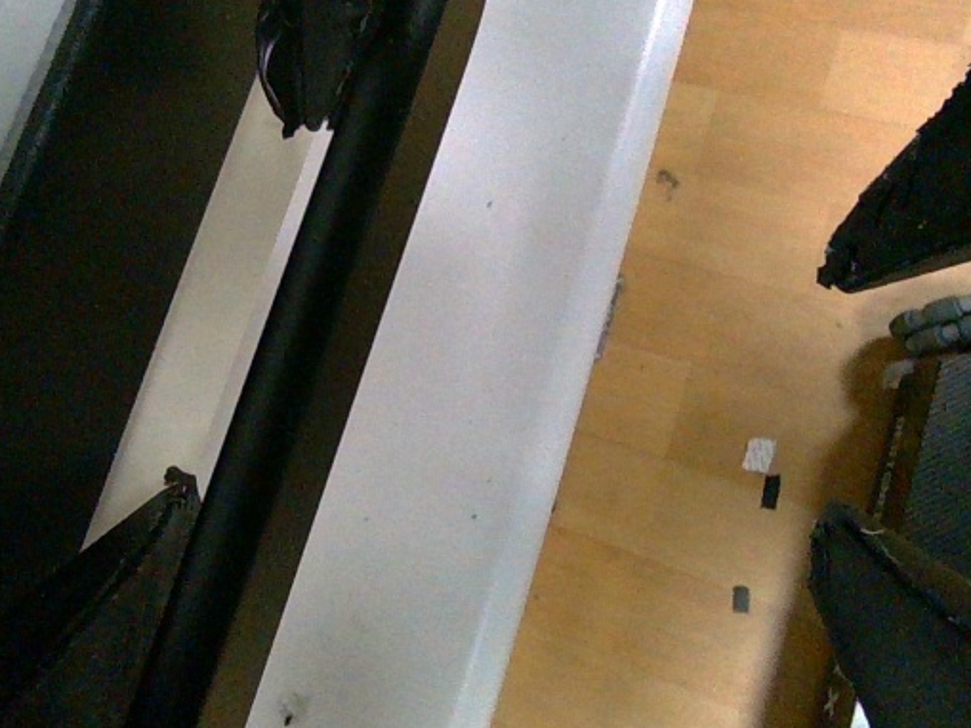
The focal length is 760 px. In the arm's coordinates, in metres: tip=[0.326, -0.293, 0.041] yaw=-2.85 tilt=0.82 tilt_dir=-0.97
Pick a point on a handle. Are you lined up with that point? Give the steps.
Handle: pixel (315, 311)
Going straight down, the gripper lands at: (639, 524)
Error right in the picture ≈ -0.013 m
Error up in the picture ≈ 0.017 m
Picture right, in the arm's axes = (cos(yaw), sin(yaw)) = (cos(-2.85), sin(-2.85)) = (-0.958, -0.287)
Picture up, in the arm's axes = (-sin(yaw), cos(yaw)) = (0.287, -0.958)
Move = error right × picture right + error up × picture up = -0.013 × (-0.958, -0.287) + 0.017 × (0.287, -0.958) = (0.017, -0.013) m
Target = tip + move = (0.326, -0.293) + (0.017, -0.013) = (0.343, -0.306) m
Length of the move = √(0.017² + (-0.013)²) = 0.021 m
Lined up (within 0.02 m)? 0.021 ≥ 0.02, so no
